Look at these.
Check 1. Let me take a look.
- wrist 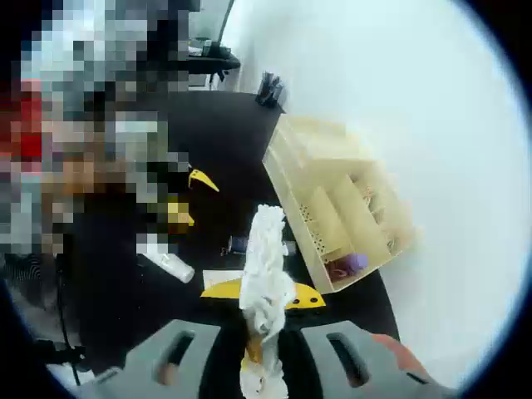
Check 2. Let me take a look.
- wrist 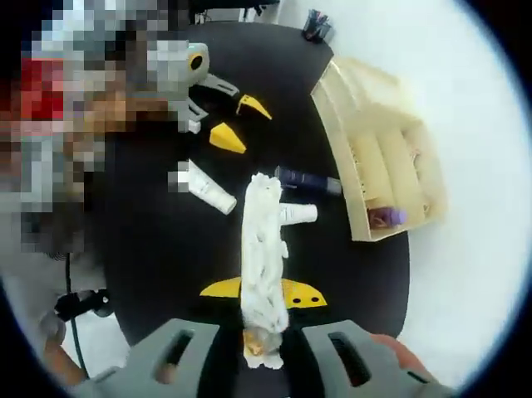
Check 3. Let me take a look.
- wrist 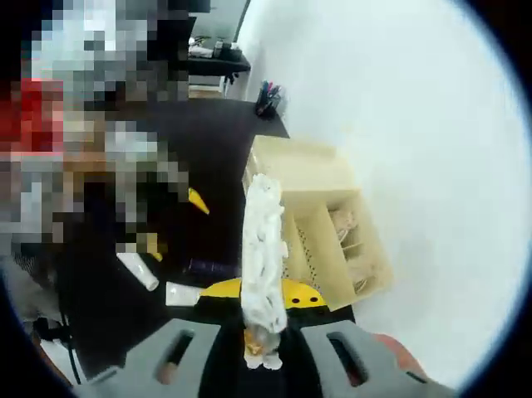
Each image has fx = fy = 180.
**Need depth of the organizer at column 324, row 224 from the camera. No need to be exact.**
Around 0.33 meters

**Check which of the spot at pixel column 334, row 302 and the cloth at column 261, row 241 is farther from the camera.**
The spot at pixel column 334, row 302

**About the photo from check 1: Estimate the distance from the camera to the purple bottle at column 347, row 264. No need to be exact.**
Around 0.26 meters

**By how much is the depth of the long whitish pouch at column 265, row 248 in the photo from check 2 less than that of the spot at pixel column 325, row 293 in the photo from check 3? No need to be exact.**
0.20 meters

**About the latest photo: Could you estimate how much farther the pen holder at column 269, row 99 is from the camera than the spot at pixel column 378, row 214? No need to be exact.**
Around 0.32 meters

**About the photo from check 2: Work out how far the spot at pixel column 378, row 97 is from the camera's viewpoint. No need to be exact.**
Around 0.21 meters

